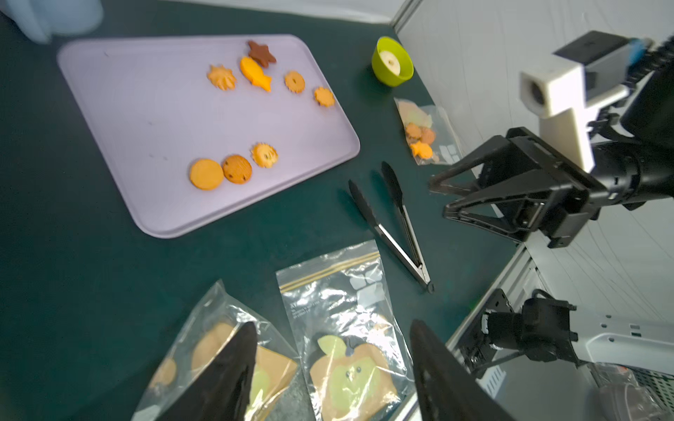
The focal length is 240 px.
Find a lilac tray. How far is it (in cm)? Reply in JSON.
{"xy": [162, 120], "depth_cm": 32.7}
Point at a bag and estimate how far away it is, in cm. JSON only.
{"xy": [352, 348], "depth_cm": 35.2}
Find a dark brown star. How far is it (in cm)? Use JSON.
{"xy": [258, 53], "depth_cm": 42.1}
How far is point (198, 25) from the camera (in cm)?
40.4
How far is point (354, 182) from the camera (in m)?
0.419
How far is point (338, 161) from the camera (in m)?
0.449
